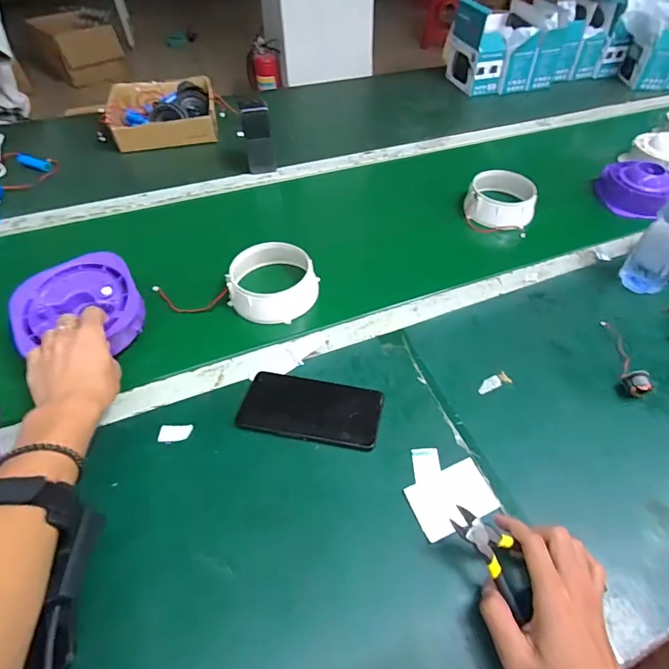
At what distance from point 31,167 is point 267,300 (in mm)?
616

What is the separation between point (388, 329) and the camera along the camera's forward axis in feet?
1.948

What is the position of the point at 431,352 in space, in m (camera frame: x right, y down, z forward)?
(0.134, 0.023, 0.575)

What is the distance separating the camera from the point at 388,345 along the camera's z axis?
58.0 centimetres

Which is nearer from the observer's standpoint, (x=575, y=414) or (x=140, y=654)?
(x=140, y=654)

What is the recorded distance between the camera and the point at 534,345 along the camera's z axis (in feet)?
1.852

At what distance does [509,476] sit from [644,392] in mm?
211

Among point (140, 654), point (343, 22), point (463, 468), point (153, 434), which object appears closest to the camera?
point (140, 654)

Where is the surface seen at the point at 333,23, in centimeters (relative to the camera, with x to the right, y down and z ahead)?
(-0.3, -159.2, 206.2)

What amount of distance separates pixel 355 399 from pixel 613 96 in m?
1.242

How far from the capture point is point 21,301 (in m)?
0.561

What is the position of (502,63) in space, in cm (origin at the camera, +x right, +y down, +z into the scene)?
(44.0, -71.0, 102.9)

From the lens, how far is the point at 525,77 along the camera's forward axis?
3.468 ft

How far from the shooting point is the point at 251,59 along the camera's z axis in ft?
7.471

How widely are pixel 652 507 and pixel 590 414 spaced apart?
0.107m

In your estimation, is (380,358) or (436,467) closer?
(436,467)

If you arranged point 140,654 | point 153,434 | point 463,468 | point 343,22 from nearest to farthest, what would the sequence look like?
point 140,654 < point 463,468 < point 153,434 < point 343,22

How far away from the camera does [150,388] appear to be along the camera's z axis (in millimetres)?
547

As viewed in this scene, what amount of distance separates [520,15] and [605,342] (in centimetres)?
95.5

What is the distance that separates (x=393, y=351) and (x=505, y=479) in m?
0.205

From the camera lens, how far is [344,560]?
0.419 m

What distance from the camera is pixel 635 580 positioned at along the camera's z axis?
38.7 centimetres
